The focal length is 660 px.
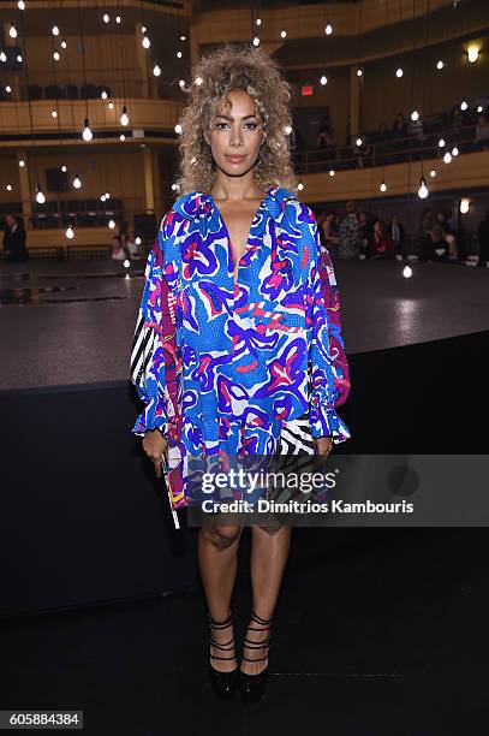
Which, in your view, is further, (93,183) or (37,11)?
(93,183)

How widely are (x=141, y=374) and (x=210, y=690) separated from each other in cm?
92

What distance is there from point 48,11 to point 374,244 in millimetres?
11941

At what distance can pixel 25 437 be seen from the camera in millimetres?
2152

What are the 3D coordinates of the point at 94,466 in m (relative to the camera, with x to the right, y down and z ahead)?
(-0.51, 0.33, 2.25)

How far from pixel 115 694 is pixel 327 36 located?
60.6ft

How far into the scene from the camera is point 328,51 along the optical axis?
60.6 ft

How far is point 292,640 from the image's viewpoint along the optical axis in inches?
83.0

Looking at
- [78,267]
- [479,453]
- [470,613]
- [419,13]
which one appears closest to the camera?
[470,613]

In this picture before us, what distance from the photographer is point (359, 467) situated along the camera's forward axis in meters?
2.68

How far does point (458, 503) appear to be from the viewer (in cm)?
306

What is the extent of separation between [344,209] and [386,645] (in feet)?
54.9

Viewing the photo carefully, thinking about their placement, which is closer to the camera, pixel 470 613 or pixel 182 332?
pixel 182 332

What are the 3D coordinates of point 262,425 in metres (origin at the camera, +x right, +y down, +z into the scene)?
(0.05, 0.14, 1.68)

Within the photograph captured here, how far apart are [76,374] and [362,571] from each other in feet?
4.30

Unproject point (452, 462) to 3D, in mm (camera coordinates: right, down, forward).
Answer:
(982, 446, 3139)

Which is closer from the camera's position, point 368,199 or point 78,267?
point 78,267

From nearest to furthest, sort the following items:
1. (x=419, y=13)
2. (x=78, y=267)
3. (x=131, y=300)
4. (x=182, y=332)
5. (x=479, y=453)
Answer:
1. (x=182, y=332)
2. (x=479, y=453)
3. (x=131, y=300)
4. (x=78, y=267)
5. (x=419, y=13)

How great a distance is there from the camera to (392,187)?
1513cm

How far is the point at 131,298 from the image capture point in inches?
195

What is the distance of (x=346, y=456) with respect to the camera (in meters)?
2.62

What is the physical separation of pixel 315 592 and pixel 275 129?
159cm

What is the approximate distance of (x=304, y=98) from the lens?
2036 cm
